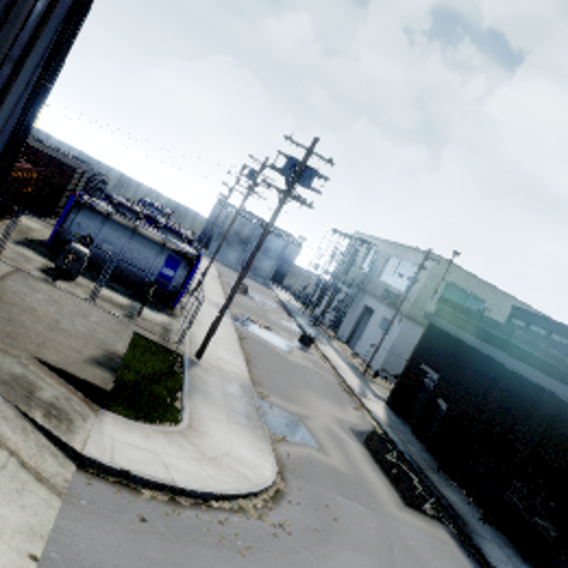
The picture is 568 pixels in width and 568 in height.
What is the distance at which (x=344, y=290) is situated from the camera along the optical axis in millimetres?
69404

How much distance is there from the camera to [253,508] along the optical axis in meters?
17.1

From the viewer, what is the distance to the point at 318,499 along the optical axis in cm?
2005

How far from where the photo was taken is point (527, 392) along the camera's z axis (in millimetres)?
31766

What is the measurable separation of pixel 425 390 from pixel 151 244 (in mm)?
16648

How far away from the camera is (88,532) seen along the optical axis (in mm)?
12577

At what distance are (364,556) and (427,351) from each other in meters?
22.4

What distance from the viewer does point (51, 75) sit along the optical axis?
2242 centimetres

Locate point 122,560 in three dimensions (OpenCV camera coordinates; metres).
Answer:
(-2.65, 4.63, 12.26)

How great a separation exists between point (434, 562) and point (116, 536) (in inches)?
416

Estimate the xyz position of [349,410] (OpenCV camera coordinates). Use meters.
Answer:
(3.41, 6.18, 34.79)

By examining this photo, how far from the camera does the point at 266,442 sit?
21964mm

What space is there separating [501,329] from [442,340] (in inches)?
228

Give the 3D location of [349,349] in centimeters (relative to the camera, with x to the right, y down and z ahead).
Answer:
(583, 541, 5926)

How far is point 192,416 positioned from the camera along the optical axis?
20797 millimetres

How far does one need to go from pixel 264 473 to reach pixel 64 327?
7257 mm

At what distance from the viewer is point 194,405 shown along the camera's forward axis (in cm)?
2191
